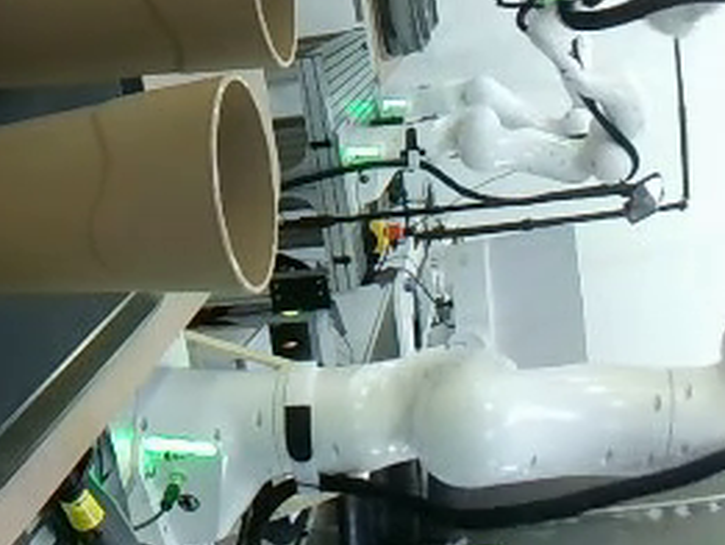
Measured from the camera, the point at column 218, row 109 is 364 mm away.
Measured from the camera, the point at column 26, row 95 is 539 mm away.
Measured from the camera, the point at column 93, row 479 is 779 mm away.
